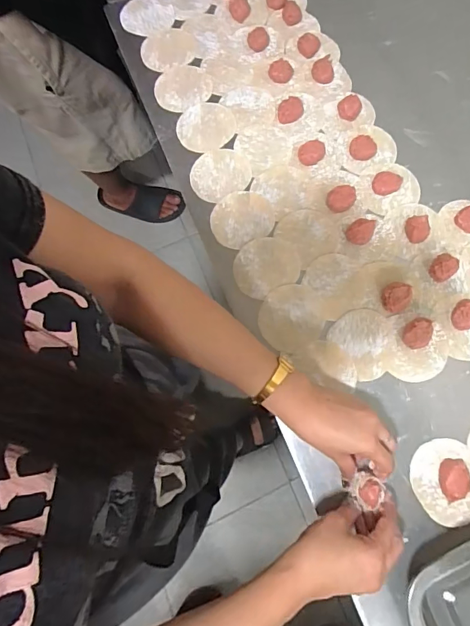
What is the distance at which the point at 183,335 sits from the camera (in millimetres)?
389

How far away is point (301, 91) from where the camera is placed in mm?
577

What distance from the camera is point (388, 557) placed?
42.2 centimetres

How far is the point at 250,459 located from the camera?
1308mm

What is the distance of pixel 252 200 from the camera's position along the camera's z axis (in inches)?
22.07

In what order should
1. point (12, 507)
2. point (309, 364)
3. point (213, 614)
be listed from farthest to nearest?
point (309, 364) → point (213, 614) → point (12, 507)

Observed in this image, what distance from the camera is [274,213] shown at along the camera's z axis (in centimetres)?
55.3

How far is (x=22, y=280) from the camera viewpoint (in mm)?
216

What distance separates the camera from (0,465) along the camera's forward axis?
200mm

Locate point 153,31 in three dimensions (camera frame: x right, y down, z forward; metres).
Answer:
(-0.128, -0.452, 0.615)

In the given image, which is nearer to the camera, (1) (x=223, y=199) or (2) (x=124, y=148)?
(1) (x=223, y=199)

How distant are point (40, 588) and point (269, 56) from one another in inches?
25.40

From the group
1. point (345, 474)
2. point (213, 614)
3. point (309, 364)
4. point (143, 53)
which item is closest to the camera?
point (213, 614)

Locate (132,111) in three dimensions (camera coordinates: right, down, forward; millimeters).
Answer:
(-245, -498, 984)

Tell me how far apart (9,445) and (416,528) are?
0.452 metres

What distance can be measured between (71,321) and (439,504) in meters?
0.456

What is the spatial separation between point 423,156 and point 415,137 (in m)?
0.031

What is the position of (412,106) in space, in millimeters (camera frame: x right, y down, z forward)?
(268, -312, 560)

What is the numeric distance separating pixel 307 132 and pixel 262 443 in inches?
35.48

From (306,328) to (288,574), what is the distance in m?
0.241

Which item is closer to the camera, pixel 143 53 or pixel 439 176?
pixel 439 176

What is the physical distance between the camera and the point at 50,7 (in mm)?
671

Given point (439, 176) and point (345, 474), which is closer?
point (345, 474)
